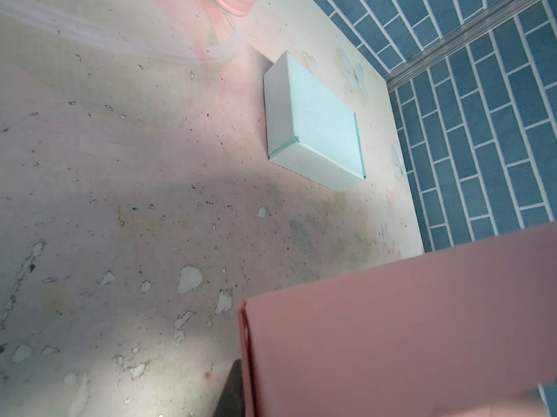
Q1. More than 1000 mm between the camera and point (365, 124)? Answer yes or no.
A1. no

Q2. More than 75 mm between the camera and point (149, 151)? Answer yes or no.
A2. yes

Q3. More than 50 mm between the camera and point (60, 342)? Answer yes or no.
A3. yes

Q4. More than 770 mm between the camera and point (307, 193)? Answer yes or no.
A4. no

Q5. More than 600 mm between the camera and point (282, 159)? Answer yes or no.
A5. no

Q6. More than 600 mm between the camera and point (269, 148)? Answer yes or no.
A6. no

